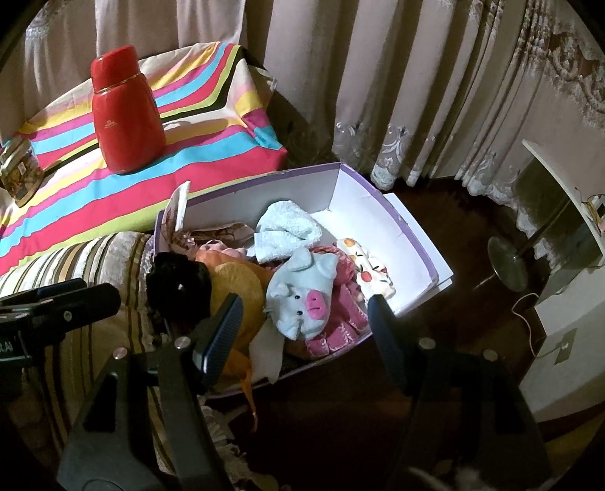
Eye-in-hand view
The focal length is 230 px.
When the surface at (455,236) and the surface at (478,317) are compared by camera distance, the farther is the surface at (455,236).
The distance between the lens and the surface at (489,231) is 1.29 metres.
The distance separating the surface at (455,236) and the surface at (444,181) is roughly 0.46 metres.
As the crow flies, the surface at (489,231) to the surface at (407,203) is 0.75 metres.
